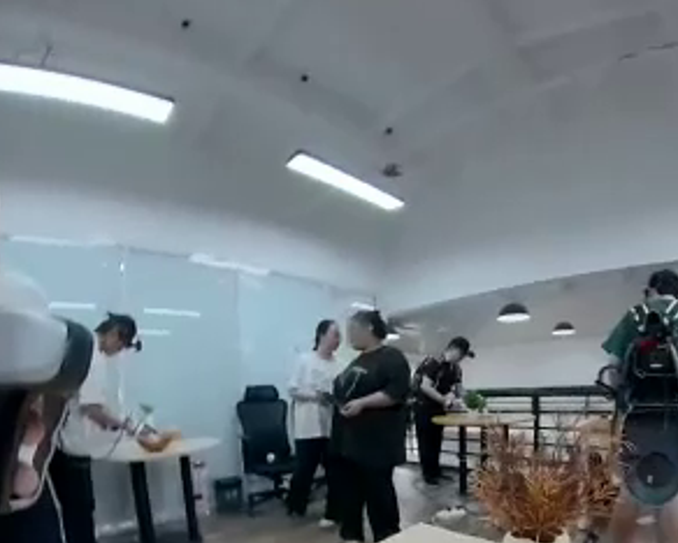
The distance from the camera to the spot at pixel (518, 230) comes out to three hundred sixty-four centimetres.
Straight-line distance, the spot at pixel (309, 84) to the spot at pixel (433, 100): one hundred ten centimetres.
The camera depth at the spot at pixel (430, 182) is four hundred fifty-seven centimetres.
